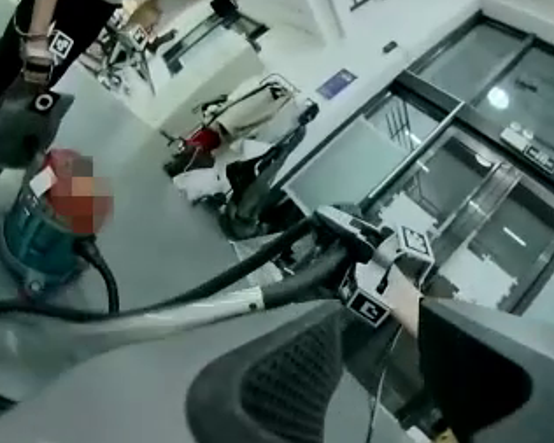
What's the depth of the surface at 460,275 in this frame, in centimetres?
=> Approximately 196.0 cm.
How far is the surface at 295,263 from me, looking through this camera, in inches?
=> Approximately 119.3 in.
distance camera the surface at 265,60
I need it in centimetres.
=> Approximately 366.9 cm.
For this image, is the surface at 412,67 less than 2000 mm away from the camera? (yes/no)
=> No.
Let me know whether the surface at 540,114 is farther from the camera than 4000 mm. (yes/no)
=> No.
